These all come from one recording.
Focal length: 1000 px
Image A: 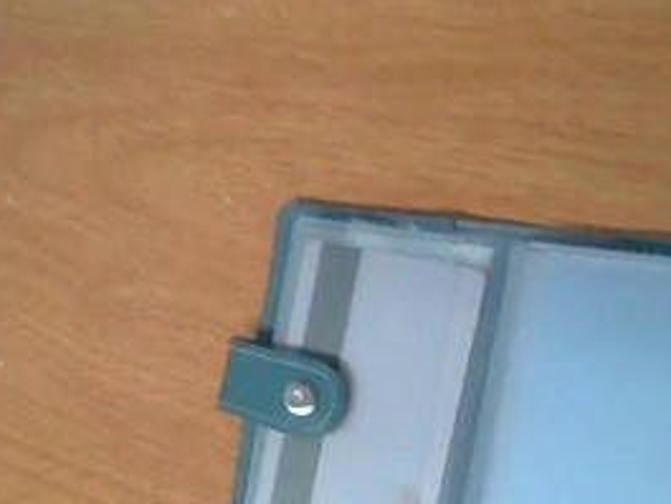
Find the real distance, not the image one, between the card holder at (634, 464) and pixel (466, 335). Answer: about 5.1 centimeters
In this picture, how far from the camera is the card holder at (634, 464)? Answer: about 22.1 centimeters
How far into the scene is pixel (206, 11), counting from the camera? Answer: about 32.7 centimeters
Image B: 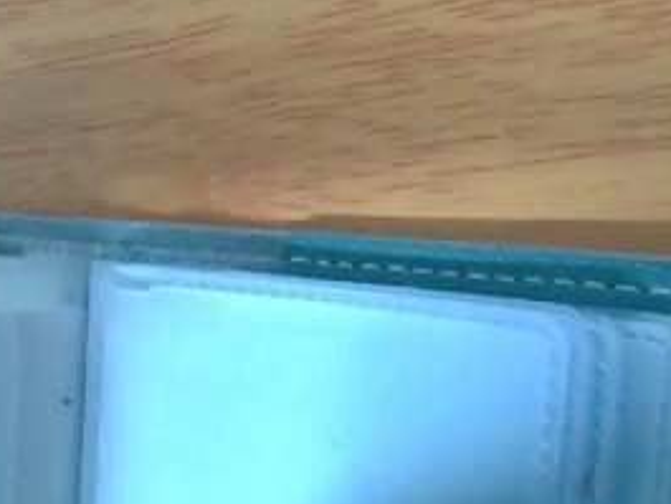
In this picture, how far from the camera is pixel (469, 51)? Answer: about 10.6 centimeters
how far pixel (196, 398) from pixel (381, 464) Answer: about 2.2 centimeters
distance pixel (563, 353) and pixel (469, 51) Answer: about 3.6 centimeters
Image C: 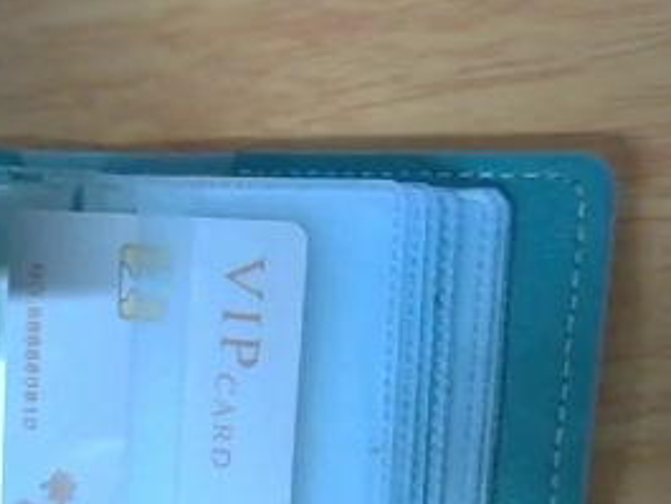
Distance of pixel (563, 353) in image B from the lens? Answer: about 8.7 centimeters
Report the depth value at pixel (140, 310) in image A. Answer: about 32.5 centimeters
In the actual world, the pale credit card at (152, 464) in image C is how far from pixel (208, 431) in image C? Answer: about 1.2 centimeters
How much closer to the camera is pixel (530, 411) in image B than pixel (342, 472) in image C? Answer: 4.8 centimeters
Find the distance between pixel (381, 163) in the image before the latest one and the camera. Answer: about 11.1 centimeters
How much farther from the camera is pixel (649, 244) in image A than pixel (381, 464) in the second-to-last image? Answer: 14.0 centimeters
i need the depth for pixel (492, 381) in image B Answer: about 8.9 centimeters
